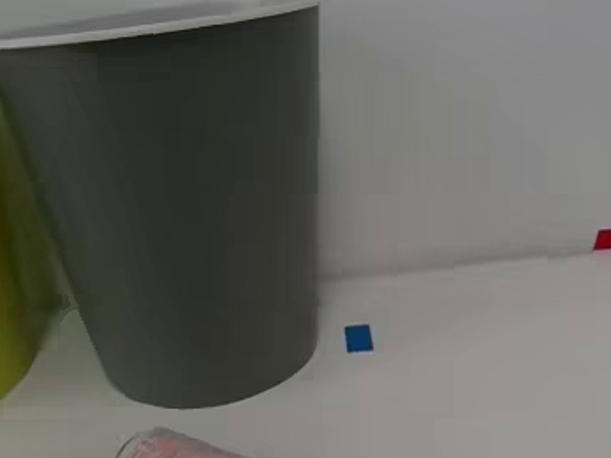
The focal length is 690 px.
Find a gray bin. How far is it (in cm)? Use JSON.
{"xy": [178, 187], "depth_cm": 36.5}
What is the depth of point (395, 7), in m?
0.485
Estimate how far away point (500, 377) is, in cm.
44.1
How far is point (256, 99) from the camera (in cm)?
35.9
